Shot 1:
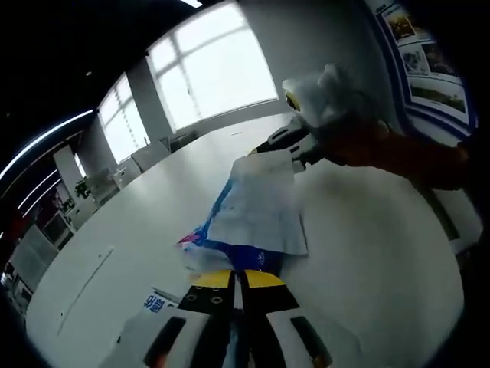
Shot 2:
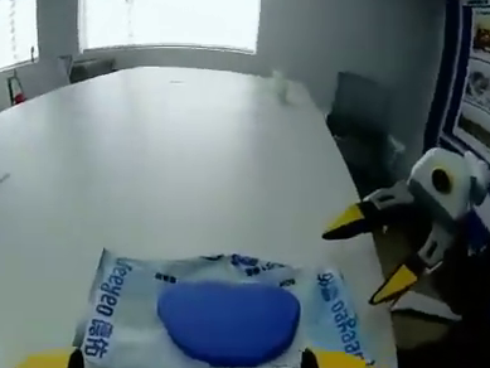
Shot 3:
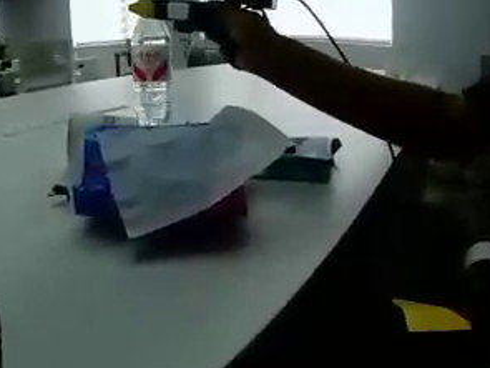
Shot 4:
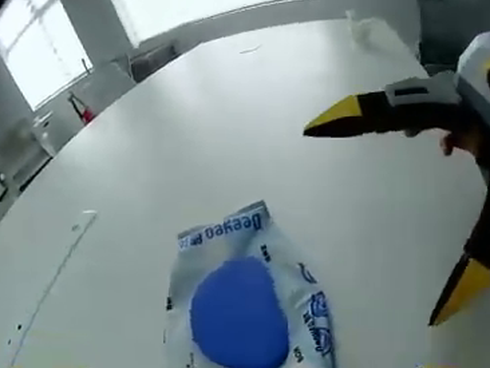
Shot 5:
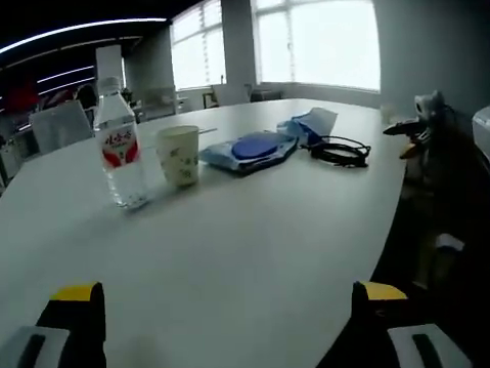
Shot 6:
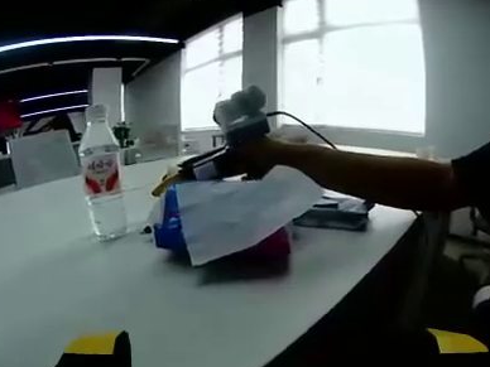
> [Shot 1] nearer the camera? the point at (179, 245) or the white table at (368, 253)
the white table at (368, 253)
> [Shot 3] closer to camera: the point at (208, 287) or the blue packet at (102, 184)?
the point at (208, 287)
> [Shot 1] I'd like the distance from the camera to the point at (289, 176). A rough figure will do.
18 centimeters
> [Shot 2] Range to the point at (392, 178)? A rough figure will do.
157 centimeters
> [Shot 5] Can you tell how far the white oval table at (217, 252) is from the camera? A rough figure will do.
20 centimeters
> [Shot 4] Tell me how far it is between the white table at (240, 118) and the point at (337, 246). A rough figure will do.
35 centimeters
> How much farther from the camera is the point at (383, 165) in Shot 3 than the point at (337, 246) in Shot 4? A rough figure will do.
15 centimeters
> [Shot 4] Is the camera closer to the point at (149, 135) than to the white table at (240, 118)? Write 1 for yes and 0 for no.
0
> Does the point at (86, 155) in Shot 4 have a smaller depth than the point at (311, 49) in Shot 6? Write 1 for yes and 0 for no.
1
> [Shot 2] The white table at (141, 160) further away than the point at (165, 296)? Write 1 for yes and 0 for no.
1
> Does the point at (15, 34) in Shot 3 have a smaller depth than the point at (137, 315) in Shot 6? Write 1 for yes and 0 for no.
0
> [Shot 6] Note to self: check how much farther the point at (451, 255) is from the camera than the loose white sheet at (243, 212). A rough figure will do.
125 centimeters
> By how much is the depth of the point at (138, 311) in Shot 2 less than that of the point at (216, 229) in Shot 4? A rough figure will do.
12 centimeters
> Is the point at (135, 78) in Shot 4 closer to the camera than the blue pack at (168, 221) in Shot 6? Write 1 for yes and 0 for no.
0
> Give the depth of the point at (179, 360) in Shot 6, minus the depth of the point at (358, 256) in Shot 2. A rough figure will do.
-15 centimeters
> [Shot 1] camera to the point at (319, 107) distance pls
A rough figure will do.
14 centimeters
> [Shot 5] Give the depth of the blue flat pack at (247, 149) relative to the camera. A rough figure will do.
43 centimeters
